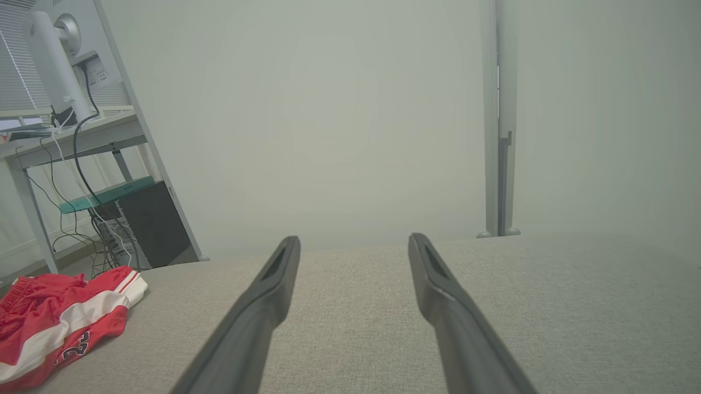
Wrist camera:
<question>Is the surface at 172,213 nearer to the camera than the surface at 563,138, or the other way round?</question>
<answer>the surface at 563,138</answer>
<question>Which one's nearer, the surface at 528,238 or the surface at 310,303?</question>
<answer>the surface at 310,303</answer>
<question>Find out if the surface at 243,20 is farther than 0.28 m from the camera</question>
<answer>yes</answer>
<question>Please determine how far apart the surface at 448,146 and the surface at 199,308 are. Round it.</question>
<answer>0.62 m</answer>
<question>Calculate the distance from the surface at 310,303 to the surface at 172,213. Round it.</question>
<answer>1.60 m</answer>
